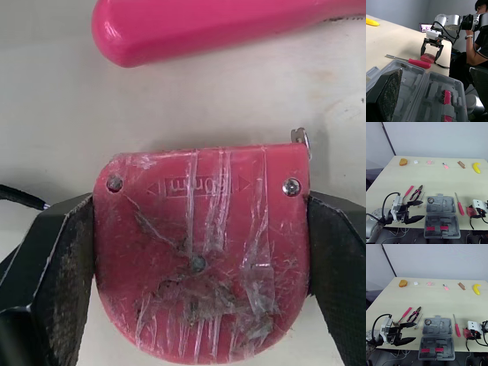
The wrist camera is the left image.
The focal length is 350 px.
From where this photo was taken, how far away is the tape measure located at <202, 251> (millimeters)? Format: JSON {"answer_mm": 87}
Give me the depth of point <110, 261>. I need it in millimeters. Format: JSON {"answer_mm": 88}
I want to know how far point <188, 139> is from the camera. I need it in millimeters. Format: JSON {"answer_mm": 110}
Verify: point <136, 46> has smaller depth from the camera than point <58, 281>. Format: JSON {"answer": false}
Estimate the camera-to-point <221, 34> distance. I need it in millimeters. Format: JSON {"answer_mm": 95}
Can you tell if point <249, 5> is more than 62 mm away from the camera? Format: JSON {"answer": true}
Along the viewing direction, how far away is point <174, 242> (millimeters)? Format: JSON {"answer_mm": 87}
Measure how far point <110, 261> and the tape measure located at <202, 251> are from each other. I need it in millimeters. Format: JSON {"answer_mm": 24}
